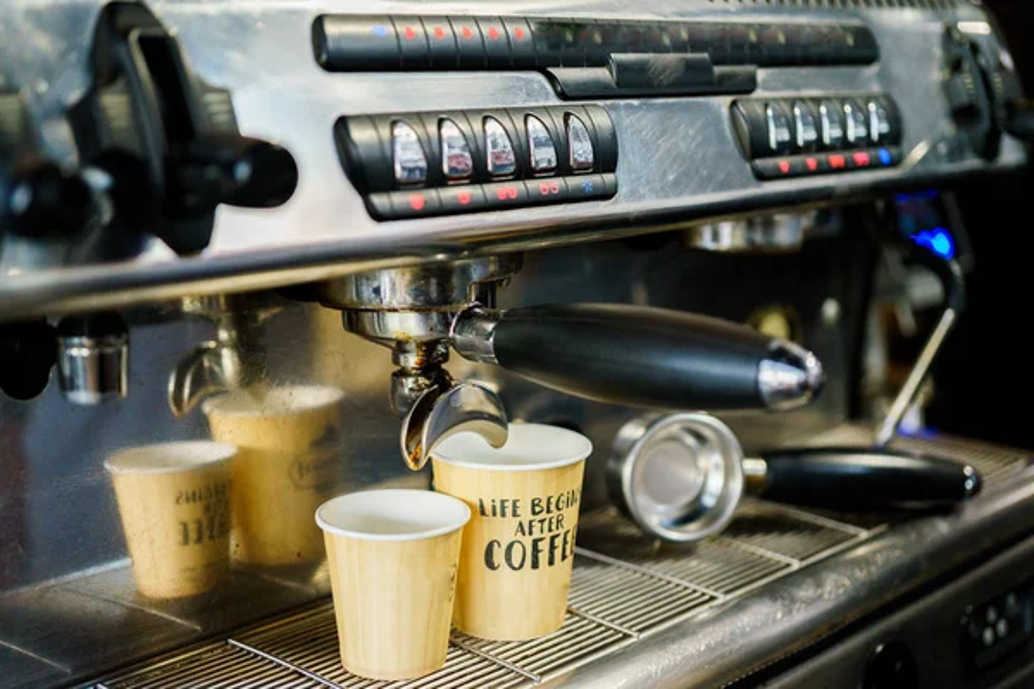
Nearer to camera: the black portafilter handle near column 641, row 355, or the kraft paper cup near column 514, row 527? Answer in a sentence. Pretty sure it's the black portafilter handle.
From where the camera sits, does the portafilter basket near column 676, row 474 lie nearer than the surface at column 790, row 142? No
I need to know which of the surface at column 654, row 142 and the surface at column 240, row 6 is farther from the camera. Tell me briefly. Looks like the surface at column 654, row 142.
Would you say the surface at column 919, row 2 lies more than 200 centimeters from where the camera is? No
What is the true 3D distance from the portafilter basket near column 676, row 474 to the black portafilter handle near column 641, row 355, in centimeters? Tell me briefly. Close to 29.4 centimeters.
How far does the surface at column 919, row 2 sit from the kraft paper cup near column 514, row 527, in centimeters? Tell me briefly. ~38.2 centimeters
